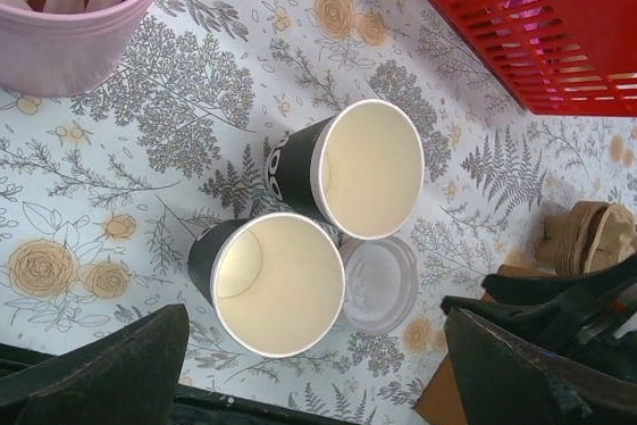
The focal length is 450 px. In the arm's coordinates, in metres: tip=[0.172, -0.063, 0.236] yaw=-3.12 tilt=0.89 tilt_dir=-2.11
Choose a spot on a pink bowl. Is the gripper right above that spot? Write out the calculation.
Pink bowl: pixel (52, 43)
Spot straight below the gripper: (157, 249)
Offset right in the image ≈ -0.065 m
Offset up in the image ≈ 0.100 m
Image right, in the arm's axes = (cos(yaw), sin(yaw)) = (cos(-3.12), sin(-3.12)) = (-1.000, -0.022)
Image up, in the arm's axes = (-sin(yaw), cos(yaw)) = (0.022, -1.000)
Move = offset right × image right + offset up × image up = -0.065 × (-1.000, -0.022) + 0.100 × (0.022, -1.000) = (0.067, -0.099) m
Target = tip + move = (0.172, -0.063) + (0.067, -0.099) = (0.239, -0.162) m
Length of the move = √(0.067² + (-0.099)²) = 0.120 m
Lined up (within 0.02 m)? 0.120 ≥ 0.02, so no
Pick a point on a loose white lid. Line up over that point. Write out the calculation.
Loose white lid: pixel (379, 285)
Spot straight below the gripper: (157, 249)
Offset right in the image ≈ 0.195 m
Offset up in the image ≈ -0.045 m
Image right, in the arm's axes = (cos(yaw), sin(yaw)) = (cos(-3.12), sin(-3.12)) = (-1.000, -0.022)
Image up, in the arm's axes = (-sin(yaw), cos(yaw)) = (0.022, -1.000)
Move = offset right × image right + offset up × image up = 0.195 × (-1.000, -0.022) + (-0.045) × (0.022, -1.000) = (-0.196, 0.041) m
Target = tip + move = (0.172, -0.063) + (-0.196, 0.041) = (-0.024, -0.022) m
Length of the move = √((-0.196)² + 0.041²) = 0.200 m
Already lined up (within 0.02 m)? 0.200 ≥ 0.02, so no
